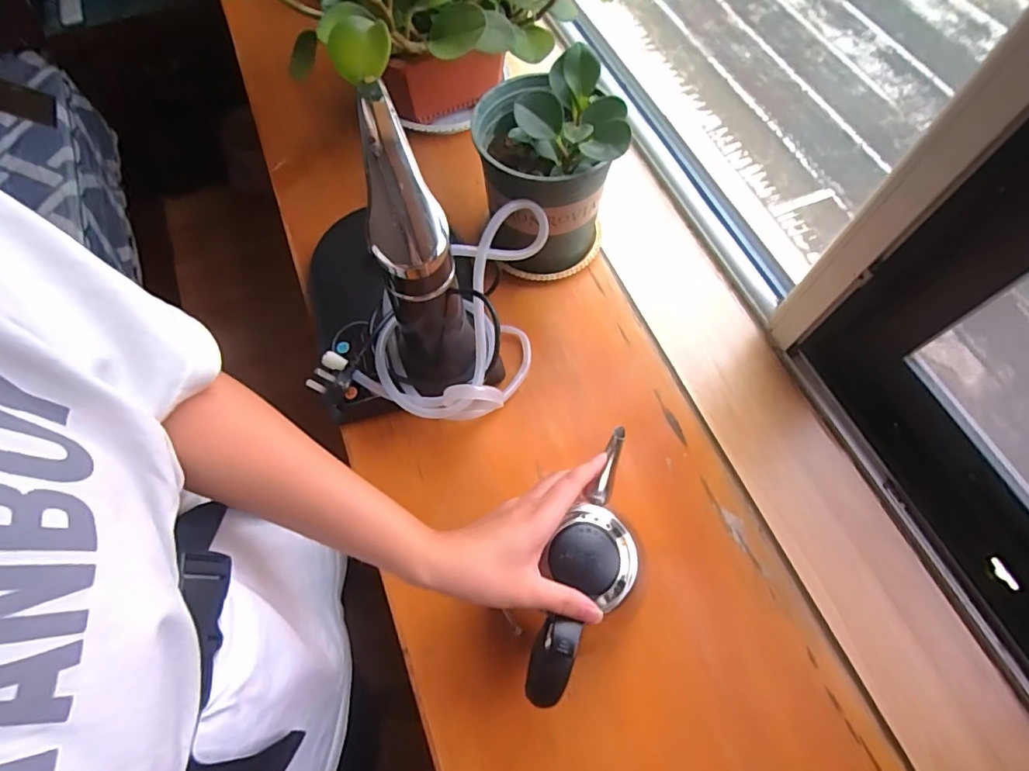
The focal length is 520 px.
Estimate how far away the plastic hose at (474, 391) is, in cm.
55.1
